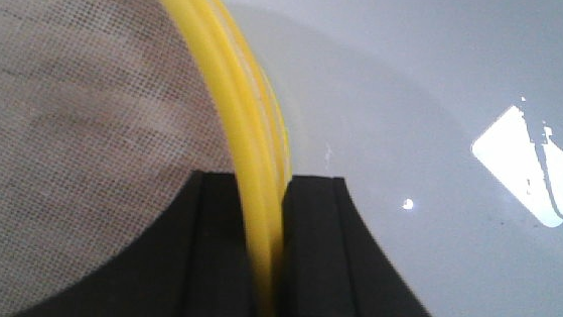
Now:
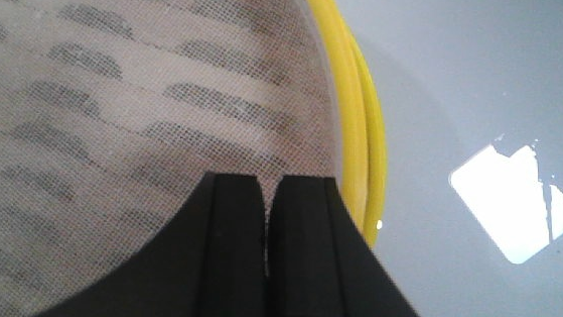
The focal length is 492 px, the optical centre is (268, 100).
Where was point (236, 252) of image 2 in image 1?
on the gripper
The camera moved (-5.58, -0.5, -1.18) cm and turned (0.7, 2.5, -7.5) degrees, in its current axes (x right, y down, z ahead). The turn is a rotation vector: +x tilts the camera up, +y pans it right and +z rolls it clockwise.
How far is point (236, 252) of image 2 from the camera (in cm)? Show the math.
In image 1: it moves with the camera, so can't triangulate
Estimated depth ≈ 8.6 cm
